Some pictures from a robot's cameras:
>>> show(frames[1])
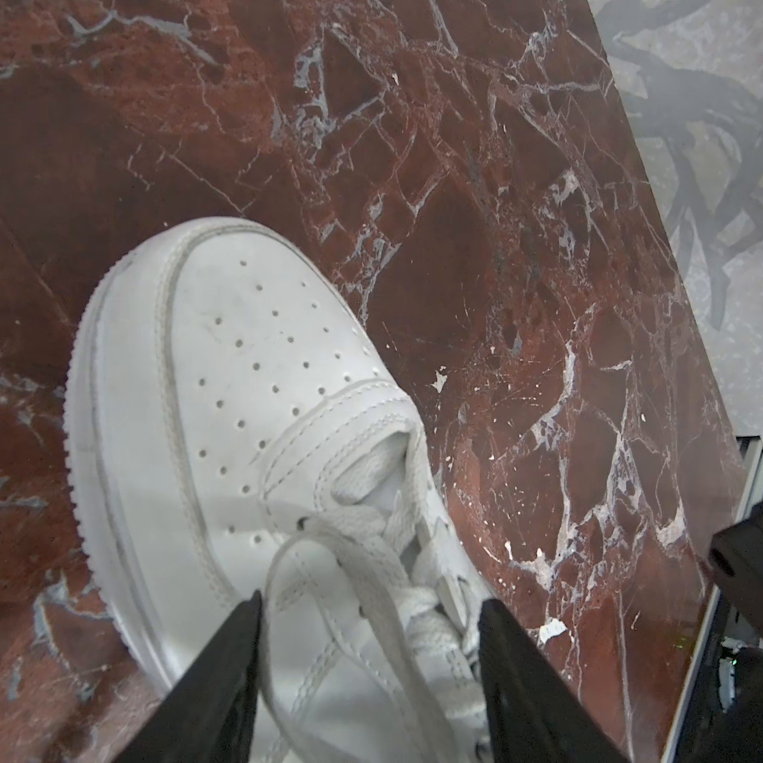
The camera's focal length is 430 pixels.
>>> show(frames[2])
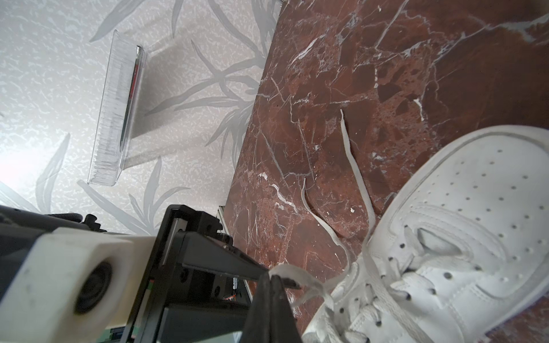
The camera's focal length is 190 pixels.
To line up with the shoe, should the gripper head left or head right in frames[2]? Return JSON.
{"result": "right"}
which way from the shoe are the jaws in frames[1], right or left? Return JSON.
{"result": "right"}
